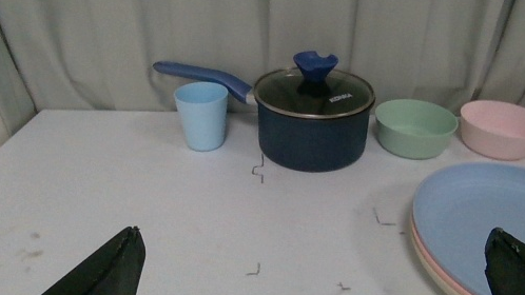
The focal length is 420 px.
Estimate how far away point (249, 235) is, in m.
0.472
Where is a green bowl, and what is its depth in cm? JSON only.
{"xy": [413, 136], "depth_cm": 57.9}
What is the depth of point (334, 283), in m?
0.413
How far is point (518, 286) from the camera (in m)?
0.088
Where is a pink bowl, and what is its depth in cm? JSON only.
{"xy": [501, 137], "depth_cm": 58.5}
